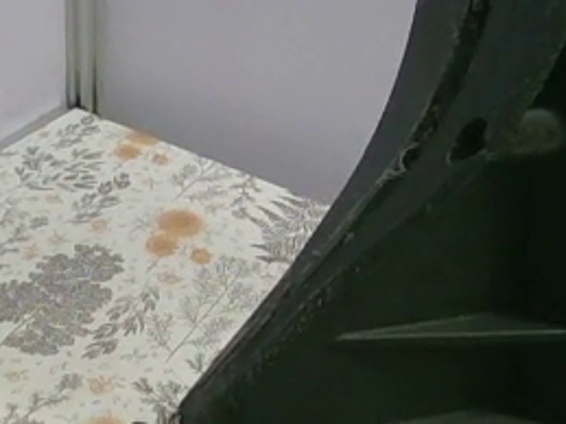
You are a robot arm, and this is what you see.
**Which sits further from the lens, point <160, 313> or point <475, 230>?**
point <160, 313>

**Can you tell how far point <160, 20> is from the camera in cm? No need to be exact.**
95 cm

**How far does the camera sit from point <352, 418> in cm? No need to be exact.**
17 cm

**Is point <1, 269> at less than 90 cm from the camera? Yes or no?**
yes

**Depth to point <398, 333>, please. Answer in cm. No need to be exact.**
17 cm

